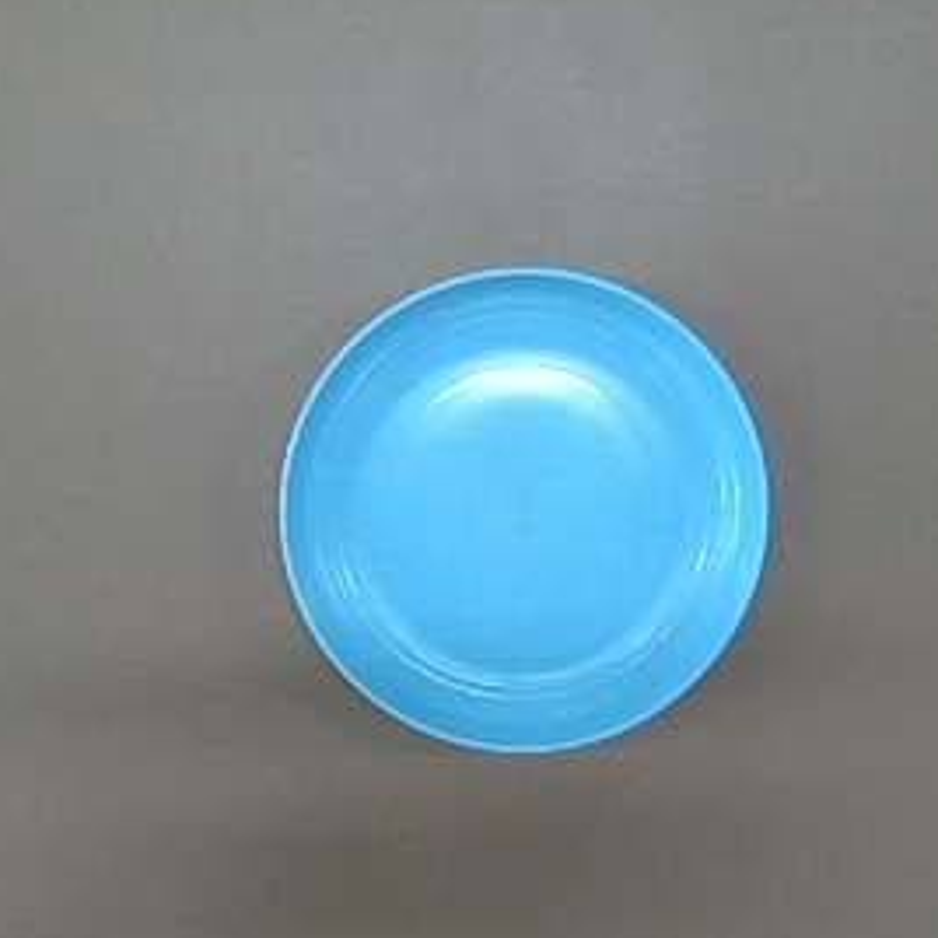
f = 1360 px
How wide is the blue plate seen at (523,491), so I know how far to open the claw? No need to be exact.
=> 20 centimeters
